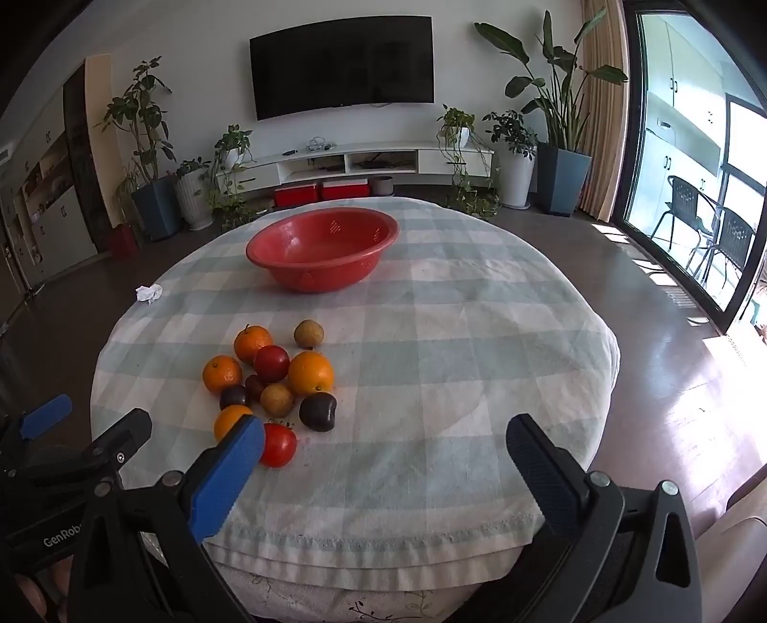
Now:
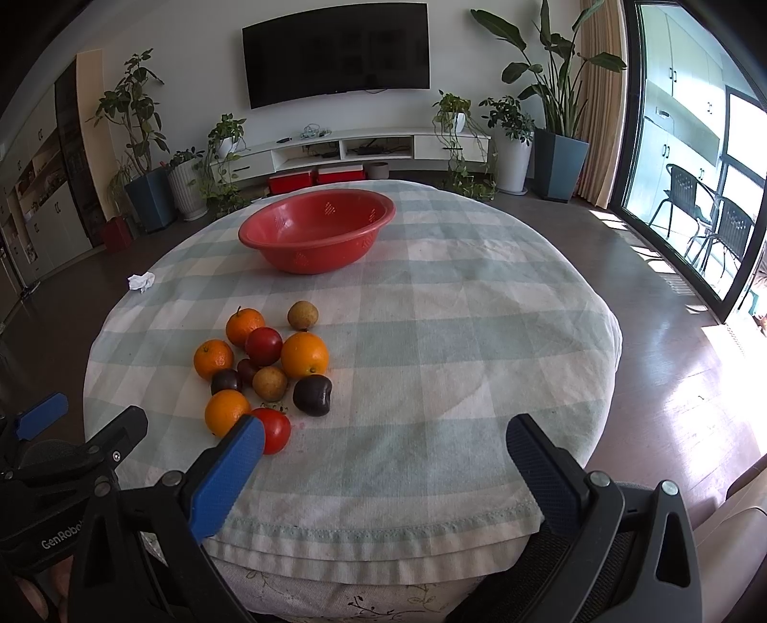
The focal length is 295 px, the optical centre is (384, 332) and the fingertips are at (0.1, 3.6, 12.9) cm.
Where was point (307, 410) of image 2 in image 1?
[312, 426]
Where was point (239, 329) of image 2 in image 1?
[247, 346]
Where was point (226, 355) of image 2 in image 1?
[235, 371]
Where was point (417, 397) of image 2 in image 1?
[418, 415]
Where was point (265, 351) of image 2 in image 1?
[272, 368]
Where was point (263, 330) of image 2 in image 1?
[271, 348]
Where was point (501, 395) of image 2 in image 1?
[498, 414]
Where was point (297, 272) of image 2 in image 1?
[304, 291]
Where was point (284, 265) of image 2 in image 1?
[291, 284]
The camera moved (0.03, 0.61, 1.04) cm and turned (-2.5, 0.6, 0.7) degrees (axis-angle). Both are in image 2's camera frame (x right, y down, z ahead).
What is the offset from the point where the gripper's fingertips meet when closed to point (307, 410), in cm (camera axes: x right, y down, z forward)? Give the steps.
In image 1: (312, 426)
Lens distortion: small
Corrected for the turn = (312, 426) rotated by (2.5, -0.6, -0.7) degrees = (311, 413)
Shift in x = 311 − 307 = 4 px, too small to triangulate
Depth ≈ 19.3 cm
Right of the camera ≈ -5.3 cm
Down from the camera ≈ 5.4 cm
Offset = (right, down, depth) − fingertips = (-5.3, 5.4, 19.3) − (0.1, 3.6, 12.9) = (-5.4, 1.8, 6.4) cm
Between the fingers? no
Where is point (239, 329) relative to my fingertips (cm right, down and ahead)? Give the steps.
In image 1: (247, 346)
Lens distortion: small
Corrected for the turn = (247, 346) rotated by (2.5, -0.6, -0.7) degrees = (244, 335)
Shift in y = 335 − 329 = 6 px, too small to triangulate
Depth ≈ 23.1 cm
Right of the camera ≈ -12.5 cm
Down from the camera ≈ -0.3 cm
Offset = (right, down, depth) − fingertips = (-12.5, -0.3, 23.1) − (0.1, 3.6, 12.9) = (-12.6, -3.9, 10.2) cm
Between the fingers? no
